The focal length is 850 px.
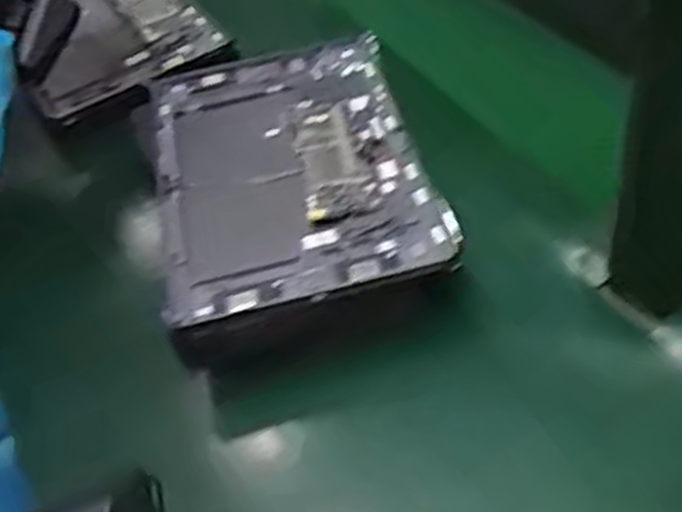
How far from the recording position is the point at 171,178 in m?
0.562

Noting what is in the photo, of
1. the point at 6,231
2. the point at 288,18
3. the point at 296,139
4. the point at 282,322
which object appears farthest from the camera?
the point at 288,18

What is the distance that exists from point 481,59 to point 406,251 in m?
0.784

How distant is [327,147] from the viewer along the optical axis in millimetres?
567

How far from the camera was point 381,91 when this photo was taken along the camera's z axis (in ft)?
1.973

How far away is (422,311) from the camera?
1.615ft

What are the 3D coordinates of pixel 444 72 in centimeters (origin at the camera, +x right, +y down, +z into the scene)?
(14.7, -26.0, 119.6)

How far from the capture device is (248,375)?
20.15 inches

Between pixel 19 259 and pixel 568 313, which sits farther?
pixel 19 259

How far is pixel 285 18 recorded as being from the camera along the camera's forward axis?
996 mm

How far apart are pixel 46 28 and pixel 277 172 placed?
0.973 ft

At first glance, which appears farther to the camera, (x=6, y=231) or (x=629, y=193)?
(x=6, y=231)

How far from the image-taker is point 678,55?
40.7 cm

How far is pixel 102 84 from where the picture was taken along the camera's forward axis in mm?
720

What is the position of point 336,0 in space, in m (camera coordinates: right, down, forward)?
(-0.006, -0.305, 1.014)

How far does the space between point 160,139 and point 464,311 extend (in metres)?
0.244

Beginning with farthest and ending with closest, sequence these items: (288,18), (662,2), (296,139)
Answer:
(288,18) > (296,139) > (662,2)

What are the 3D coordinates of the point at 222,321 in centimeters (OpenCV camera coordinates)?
(-6.7, 3.7, 48.0)

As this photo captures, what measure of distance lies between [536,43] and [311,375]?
0.863 meters

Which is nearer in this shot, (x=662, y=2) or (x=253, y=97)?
(x=662, y=2)

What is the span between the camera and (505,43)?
3.942ft

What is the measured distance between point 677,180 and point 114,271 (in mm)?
413

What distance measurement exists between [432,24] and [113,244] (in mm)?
640
